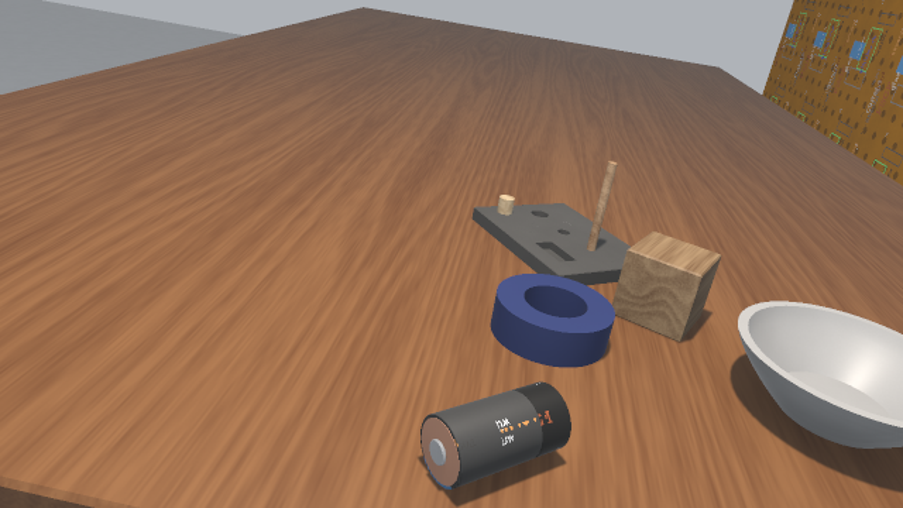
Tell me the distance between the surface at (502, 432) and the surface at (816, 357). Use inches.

7.7

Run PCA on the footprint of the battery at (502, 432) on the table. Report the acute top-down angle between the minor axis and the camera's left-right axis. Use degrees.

53

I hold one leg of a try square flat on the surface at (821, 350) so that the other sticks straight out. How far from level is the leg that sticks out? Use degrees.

43

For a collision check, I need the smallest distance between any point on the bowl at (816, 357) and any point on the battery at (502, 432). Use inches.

3.8

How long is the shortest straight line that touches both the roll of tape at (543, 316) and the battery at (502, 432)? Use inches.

1.8

